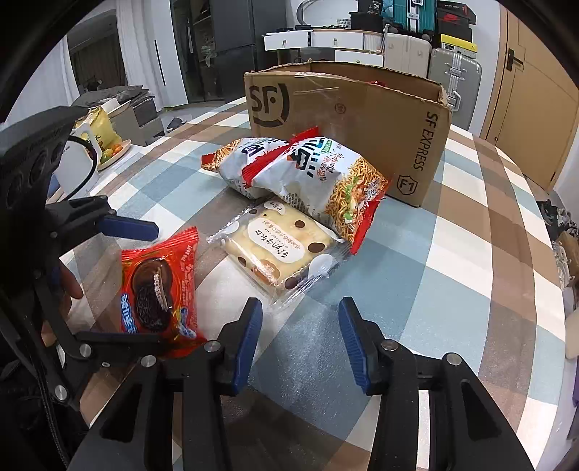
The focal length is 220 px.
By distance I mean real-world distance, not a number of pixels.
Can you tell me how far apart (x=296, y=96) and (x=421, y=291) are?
22.9cm

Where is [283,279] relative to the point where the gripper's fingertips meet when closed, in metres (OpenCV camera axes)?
(-0.013, -0.017, 0.027)

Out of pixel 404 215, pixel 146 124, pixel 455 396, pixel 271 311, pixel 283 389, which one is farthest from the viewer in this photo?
pixel 146 124

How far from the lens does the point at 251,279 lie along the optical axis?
0.178 m

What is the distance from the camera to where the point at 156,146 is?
15.78 inches

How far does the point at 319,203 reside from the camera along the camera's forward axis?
178 millimetres

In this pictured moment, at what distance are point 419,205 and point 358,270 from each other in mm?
116

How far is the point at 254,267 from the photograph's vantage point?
0.162 meters

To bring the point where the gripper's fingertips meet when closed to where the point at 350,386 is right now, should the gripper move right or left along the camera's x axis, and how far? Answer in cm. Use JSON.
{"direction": "right", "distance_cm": 3.2}

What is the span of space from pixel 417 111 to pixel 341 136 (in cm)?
8.9

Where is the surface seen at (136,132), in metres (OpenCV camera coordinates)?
(-1.198, -0.867, 1.122)

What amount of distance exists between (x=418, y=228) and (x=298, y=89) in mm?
194

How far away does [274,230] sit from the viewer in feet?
0.597

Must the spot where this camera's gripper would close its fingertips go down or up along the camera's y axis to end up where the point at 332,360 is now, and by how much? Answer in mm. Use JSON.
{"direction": "down", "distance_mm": 37}

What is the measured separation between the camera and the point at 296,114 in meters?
0.217

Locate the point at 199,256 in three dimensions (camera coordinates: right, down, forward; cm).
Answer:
(-9.6, 0.5, 19.7)

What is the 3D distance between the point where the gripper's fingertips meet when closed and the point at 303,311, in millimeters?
32

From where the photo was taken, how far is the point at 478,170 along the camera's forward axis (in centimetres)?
28.7

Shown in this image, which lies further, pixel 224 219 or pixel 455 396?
pixel 224 219

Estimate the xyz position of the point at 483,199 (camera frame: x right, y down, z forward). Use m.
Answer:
(0.266, -0.075, 0.235)

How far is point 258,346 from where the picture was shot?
144 millimetres

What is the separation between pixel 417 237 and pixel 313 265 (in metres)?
0.114

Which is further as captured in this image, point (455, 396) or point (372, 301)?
point (372, 301)

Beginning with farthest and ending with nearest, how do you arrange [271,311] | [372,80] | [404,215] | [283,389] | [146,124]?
[146,124], [372,80], [404,215], [271,311], [283,389]

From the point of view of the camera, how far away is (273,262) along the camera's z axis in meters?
0.163

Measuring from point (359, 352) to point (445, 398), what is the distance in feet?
0.128

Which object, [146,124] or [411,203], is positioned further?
[146,124]
